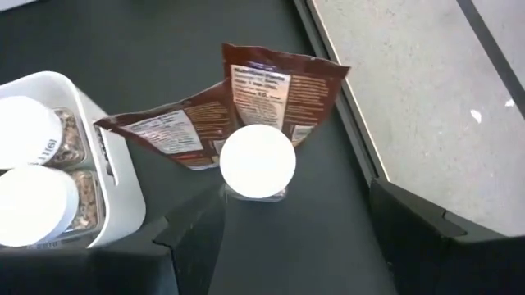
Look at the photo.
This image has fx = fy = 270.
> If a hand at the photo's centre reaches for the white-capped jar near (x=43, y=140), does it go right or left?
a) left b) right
a
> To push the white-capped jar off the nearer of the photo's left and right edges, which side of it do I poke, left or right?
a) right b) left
a
